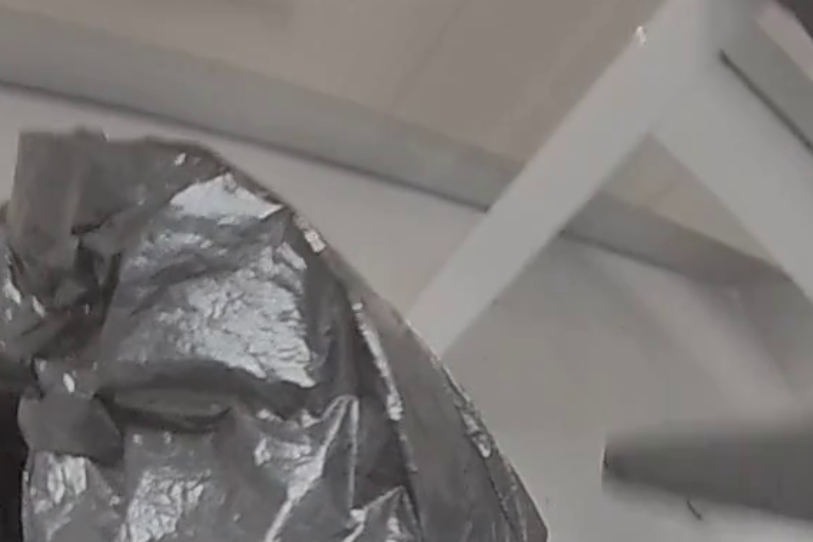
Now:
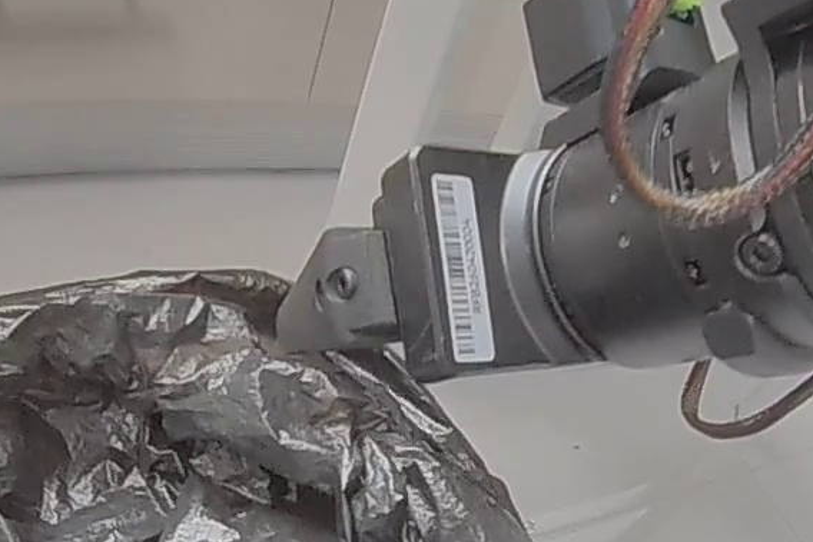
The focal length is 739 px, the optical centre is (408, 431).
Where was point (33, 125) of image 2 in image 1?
[124, 59]
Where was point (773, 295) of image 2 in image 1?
moved
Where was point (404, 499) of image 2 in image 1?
moved
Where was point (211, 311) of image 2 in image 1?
moved
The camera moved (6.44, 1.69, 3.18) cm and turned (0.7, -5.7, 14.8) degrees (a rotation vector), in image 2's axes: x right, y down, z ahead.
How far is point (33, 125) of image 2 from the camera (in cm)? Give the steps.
In image 1: (124, 59)
Lens distortion: too large to triangulate
Depth by eye ≈ 57.8 cm
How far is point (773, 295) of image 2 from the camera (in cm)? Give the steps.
In image 1: it moved, so can't triangulate
Depth by eye ≈ 12.0 cm
